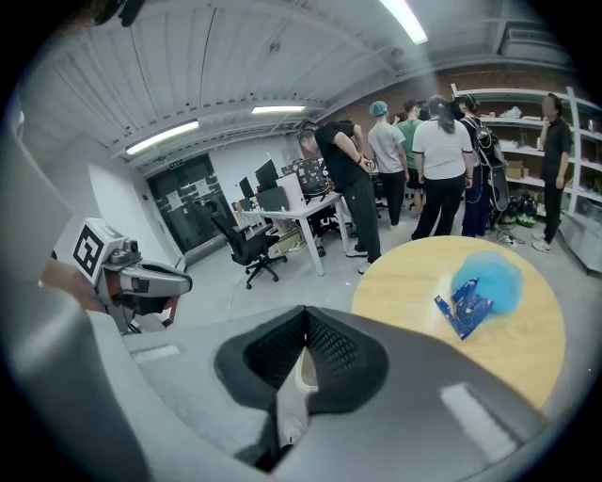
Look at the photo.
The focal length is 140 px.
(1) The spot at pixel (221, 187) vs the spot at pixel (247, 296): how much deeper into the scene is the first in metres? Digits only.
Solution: 2.2
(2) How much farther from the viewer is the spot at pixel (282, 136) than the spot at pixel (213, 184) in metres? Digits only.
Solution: 0.8
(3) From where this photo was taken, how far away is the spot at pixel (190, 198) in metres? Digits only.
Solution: 3.3
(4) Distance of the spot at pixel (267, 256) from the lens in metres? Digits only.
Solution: 2.2
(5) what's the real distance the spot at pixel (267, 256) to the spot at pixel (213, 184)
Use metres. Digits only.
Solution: 3.2
